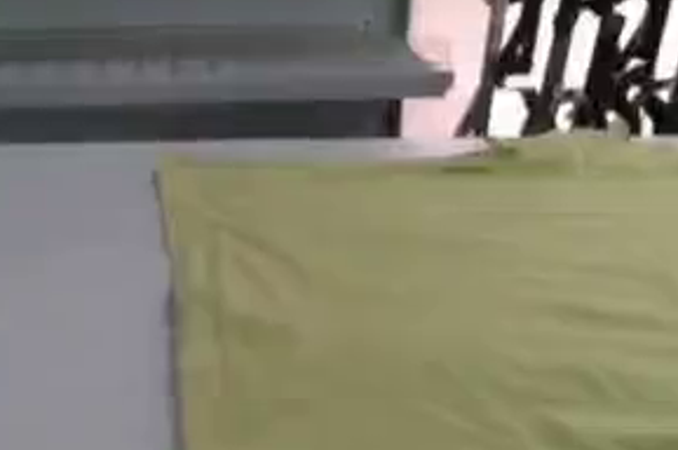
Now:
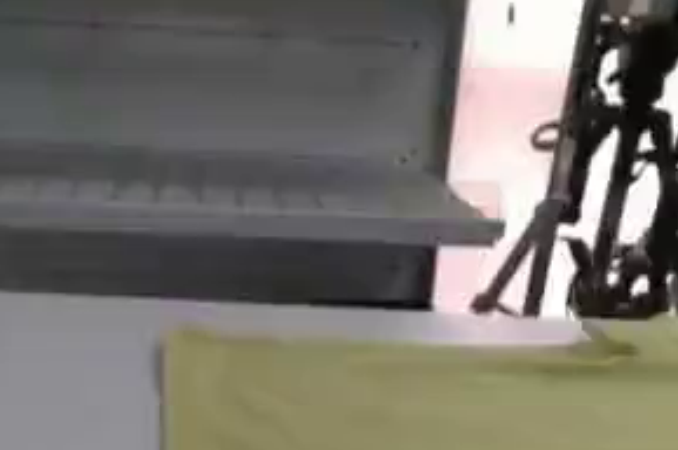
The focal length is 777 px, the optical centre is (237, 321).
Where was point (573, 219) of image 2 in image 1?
[526, 69]
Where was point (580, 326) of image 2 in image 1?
[487, 141]
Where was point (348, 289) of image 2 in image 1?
hidden
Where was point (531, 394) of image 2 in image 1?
[436, 186]
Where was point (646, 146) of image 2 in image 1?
out of view
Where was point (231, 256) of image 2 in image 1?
[212, 125]
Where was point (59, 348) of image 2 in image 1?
[82, 176]
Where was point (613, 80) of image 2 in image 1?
out of view
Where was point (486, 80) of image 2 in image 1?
out of view
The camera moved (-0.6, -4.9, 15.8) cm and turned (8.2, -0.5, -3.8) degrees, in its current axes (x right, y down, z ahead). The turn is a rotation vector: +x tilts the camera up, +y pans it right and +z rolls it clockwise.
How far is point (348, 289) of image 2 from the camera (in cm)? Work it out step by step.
In image 1: hidden, so can't triangulate
Depth by eye ≈ 142.4 cm
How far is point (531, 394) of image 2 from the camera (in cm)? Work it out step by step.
In image 1: (436, 186)
Lens distortion: small
Corrected for the turn = (436, 186) rotated by (-8.2, 0.5, 3.8) degrees = (445, 312)
Parallax in x = 445 - 531 = -86 px
Pixels from centre = 445 - 237 = 208 px
Depth = (focal length × move right - pixels from centre × move ahead) / parallax = (777 × (-0.6) - 208 × 15.8) / (-86) = (-466.2 - 3286.4) / (-86) = -3752.6 / (-86) = 43.6 cm
